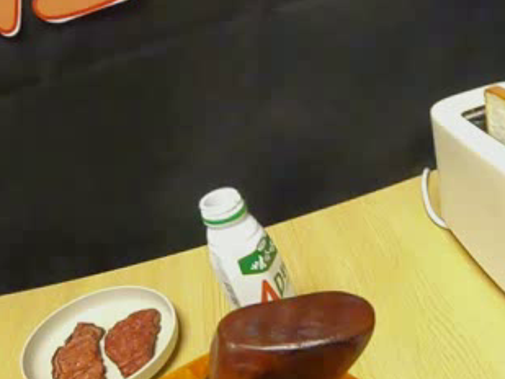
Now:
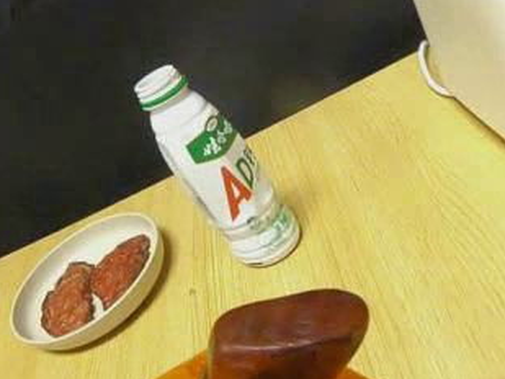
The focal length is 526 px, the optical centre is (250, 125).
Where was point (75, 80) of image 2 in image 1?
[103, 150]
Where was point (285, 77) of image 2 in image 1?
[298, 181]
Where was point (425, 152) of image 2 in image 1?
[420, 273]
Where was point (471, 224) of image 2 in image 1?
[454, 342]
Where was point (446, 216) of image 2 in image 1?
[434, 333]
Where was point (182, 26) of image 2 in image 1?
[213, 118]
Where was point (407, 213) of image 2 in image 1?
[401, 325]
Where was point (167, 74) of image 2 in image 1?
[231, 198]
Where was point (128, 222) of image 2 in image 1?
[143, 295]
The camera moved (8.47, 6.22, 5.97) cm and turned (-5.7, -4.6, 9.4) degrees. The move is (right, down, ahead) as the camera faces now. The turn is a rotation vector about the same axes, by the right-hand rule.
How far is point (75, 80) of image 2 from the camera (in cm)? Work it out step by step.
Same point in image 1: (103, 150)
Lens distortion: too large to triangulate
Estimated depth ≈ 67.7 cm
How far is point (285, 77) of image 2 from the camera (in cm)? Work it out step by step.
Same point in image 1: (298, 181)
Lens distortion: too large to triangulate
Estimated depth ≈ 68.1 cm
